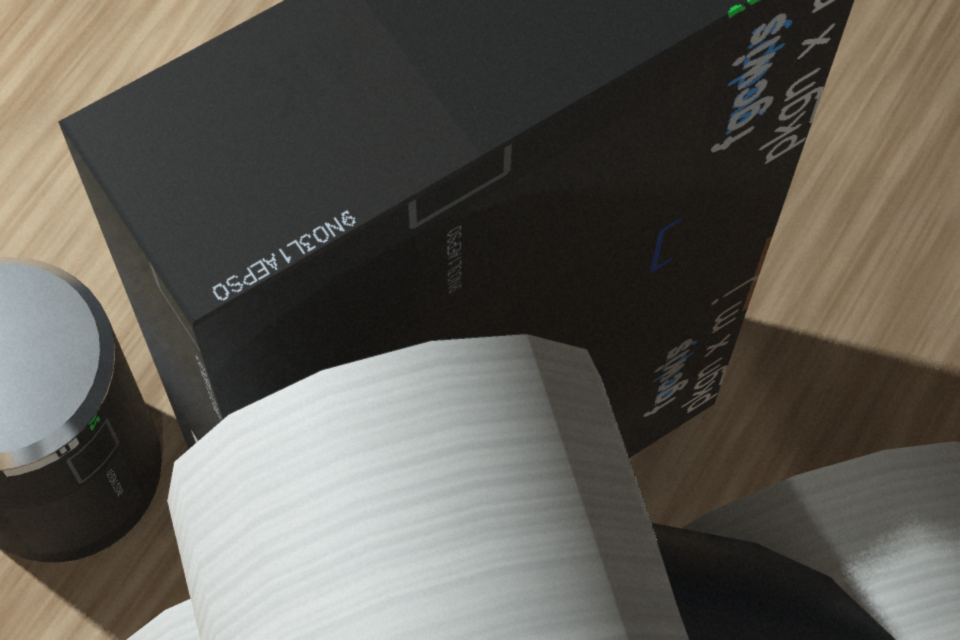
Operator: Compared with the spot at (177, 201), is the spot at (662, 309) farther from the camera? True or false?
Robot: True
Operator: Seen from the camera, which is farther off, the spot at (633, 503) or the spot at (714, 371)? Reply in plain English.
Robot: The spot at (714, 371) is more distant.
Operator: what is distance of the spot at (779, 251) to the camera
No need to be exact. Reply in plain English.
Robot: Maybe 725 mm.
